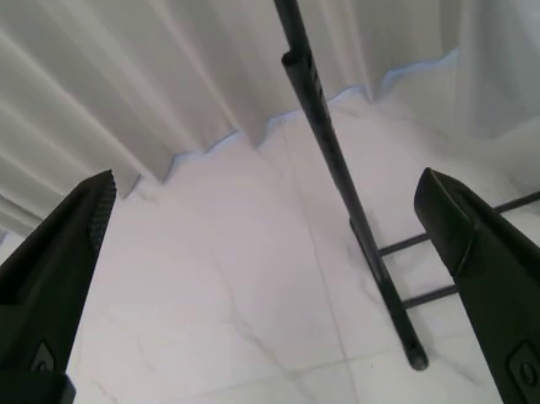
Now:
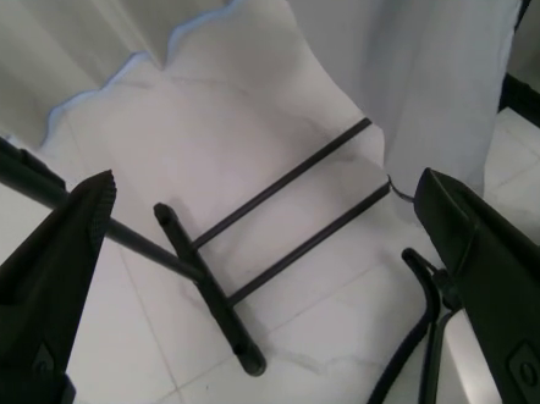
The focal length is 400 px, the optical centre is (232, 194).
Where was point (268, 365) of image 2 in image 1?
[429, 365]
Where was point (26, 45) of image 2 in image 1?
[274, 68]
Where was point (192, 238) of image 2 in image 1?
[378, 246]
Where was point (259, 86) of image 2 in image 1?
[462, 133]
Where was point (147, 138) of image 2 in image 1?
[349, 157]
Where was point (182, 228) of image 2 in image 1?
[371, 237]
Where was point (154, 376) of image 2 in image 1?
[327, 344]
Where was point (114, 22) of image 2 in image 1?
[345, 60]
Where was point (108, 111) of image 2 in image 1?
hidden
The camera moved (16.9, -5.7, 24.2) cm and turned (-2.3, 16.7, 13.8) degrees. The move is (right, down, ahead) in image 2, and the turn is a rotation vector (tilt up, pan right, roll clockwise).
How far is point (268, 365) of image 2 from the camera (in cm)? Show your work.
In image 1: (429, 365)
Lens distortion: small
Corrected for the turn = (429, 365) rotated by (2.3, -16.7, -13.8) degrees = (327, 298)
Shift in y = 298 − 365 = -67 px
Pixels from centre = 298 − 194 = 104 px
Depth = (focal length × move down − pixels from centre × move ahead) ÷ shift = (400 × (-5.7) − 104 × 24.2) ÷ (-67) = (-2280 − 2516.8) ÷ (-67) = -4796.8 ÷ (-67) = 71.6 cm
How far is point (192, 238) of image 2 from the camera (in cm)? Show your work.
In image 1: (378, 246)
Lens distortion: small
Corrected for the turn = (378, 246) rotated by (2.3, -16.7, -13.8) degrees = (262, 207)
Shift in x = 262 − 192 = 70 px
Pixels from centre = 262 − 232 = 30 px
Depth = (focal length × move right − pixels from centre × move ahead) ÷ shift = (400 × 16.9 − 30 × 24.2) ÷ 70 = (6760 − 726) ÷ 70 = 6034 ÷ 70 = 86.2 cm
